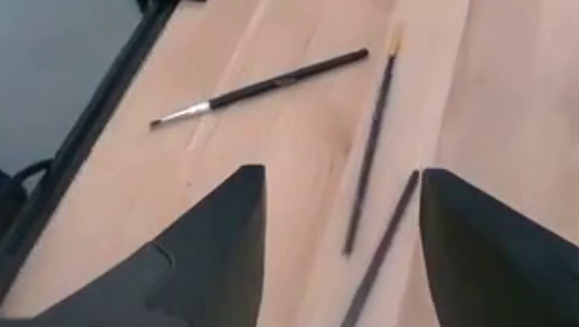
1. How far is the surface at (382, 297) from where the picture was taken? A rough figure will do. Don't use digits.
thirty centimetres
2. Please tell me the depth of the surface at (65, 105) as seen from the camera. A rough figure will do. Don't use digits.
one hundred forty-eight centimetres
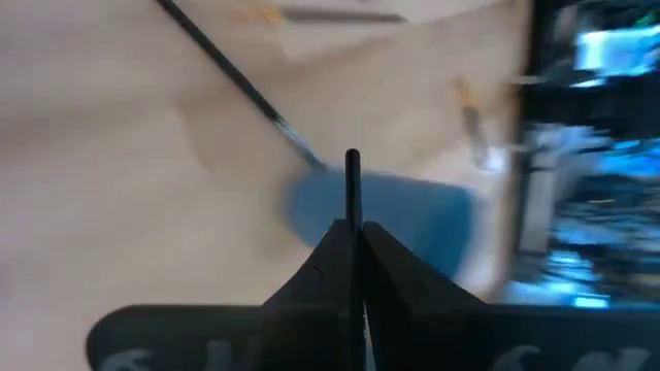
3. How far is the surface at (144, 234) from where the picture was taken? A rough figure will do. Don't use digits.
nineteen centimetres
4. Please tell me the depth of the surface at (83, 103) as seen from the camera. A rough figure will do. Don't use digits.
sixteen centimetres
